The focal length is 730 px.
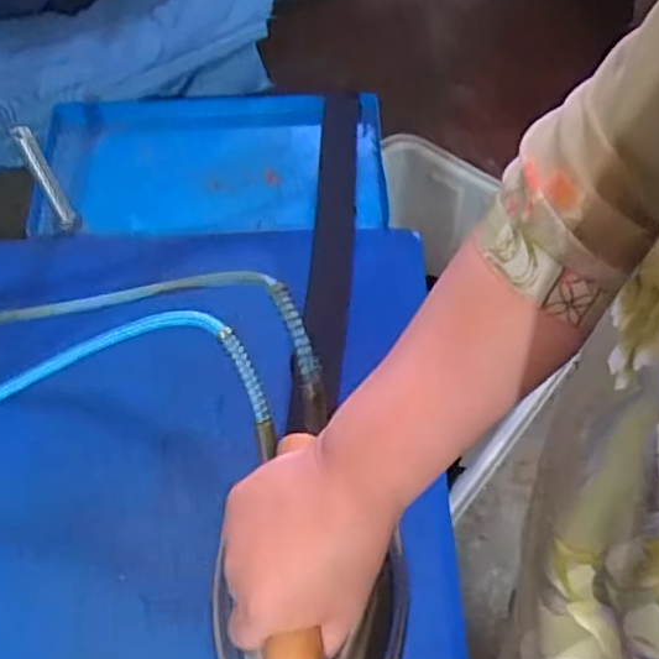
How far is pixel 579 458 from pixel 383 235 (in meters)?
0.468

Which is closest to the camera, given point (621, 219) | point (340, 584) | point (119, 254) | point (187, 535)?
point (621, 219)

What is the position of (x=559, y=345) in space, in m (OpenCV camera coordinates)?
(0.117, 0.008, 0.372)

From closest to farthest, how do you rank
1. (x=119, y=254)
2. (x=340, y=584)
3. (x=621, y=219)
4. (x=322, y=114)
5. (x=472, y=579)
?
1. (x=621, y=219)
2. (x=340, y=584)
3. (x=119, y=254)
4. (x=322, y=114)
5. (x=472, y=579)

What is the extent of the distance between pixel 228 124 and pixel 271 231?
0.150 metres

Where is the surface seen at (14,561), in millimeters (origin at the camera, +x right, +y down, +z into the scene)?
(-227, 168, 529)

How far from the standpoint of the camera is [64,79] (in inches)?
31.18

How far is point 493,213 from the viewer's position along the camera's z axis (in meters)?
0.380

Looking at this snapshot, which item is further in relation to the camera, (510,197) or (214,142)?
(214,142)

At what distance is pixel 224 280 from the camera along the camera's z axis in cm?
53.5

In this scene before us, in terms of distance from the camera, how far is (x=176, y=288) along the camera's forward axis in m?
0.566

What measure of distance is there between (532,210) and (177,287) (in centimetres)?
29.6

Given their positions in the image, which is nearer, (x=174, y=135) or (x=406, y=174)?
(x=174, y=135)

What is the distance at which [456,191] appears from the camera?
4.303ft

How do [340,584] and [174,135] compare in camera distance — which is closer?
[340,584]

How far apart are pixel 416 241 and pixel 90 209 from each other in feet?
1.008

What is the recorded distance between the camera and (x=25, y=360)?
1.996ft

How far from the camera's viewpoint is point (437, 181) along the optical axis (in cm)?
132.0

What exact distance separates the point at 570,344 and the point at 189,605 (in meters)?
0.320

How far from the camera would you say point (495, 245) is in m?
0.371

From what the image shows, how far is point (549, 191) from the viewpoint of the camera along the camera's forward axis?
0.352 meters

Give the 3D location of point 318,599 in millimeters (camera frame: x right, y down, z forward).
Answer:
(-6, 140, 379)

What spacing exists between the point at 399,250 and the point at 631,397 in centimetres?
48.5
